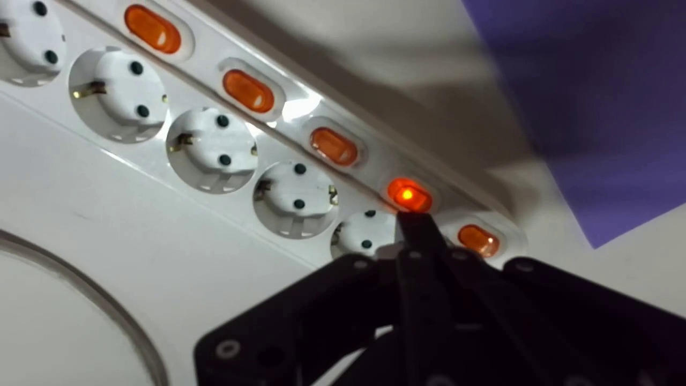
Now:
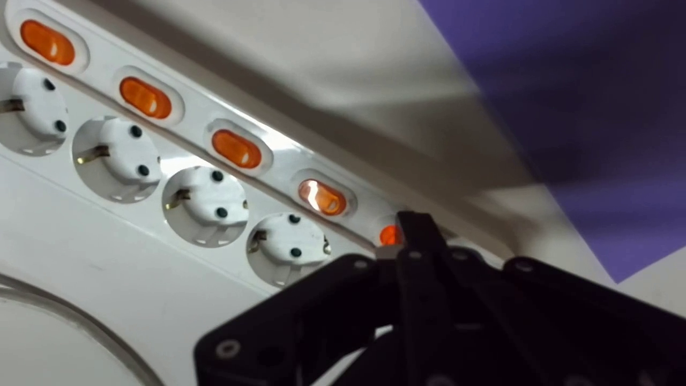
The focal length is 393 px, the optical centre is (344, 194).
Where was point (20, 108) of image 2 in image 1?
[5, 34]
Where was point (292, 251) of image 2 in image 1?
[296, 202]
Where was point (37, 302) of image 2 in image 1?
[15, 250]
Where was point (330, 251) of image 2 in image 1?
[337, 202]
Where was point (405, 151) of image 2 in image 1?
[412, 108]
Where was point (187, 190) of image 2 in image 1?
[190, 134]
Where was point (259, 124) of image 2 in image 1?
[274, 66]
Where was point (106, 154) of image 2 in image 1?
[102, 91]
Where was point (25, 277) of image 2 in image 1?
[2, 224]
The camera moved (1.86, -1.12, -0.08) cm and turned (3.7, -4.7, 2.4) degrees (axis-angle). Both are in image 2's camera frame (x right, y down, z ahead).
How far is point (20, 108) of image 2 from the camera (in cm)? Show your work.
Same point in image 1: (5, 34)
Lens distortion: small
Corrected for the turn = (5, 34) rotated by (-3.7, 4.7, -2.4) degrees = (59, 84)
Disparity in x = 59 - 20 = 39 px
Pixels from centre = 59 - 344 = -285 px
Depth = (focal length * move right - pixels from centre * move ahead) / disparity = (393 * 1.86 - (-285) * (-0.08)) / 39 = (730.98 - 22.8) / 39 = 708.18 / 39 = 18.2 cm
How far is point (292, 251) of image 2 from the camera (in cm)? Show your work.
Same point in image 1: (296, 202)
Lens distortion: small
Corrected for the turn = (296, 202) rotated by (-3.7, 4.7, -2.4) degrees = (329, 229)
Disparity in x = 329 - 292 = 37 px
Pixels from centre = 329 - 344 = -15 px
Depth = (focal length * move right - pixels from centre * move ahead) / disparity = (393 * 1.86 - (-15) * (-0.08)) / 37 = (730.98 - 1.2) / 37 = 729.78 / 37 = 19.7 cm
